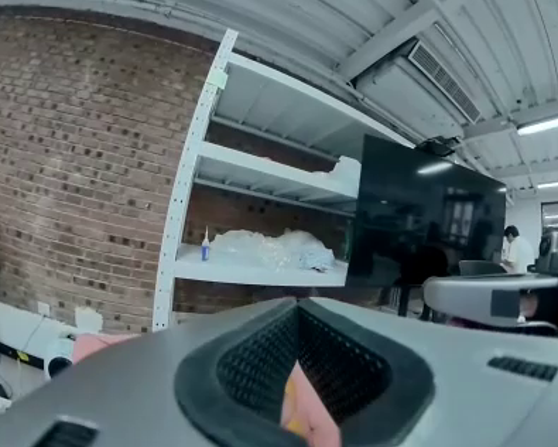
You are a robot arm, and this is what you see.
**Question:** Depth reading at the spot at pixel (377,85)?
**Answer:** 1.56 m

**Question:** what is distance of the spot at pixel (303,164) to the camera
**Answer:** 1.61 m

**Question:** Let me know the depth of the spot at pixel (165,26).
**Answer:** 1.12 m

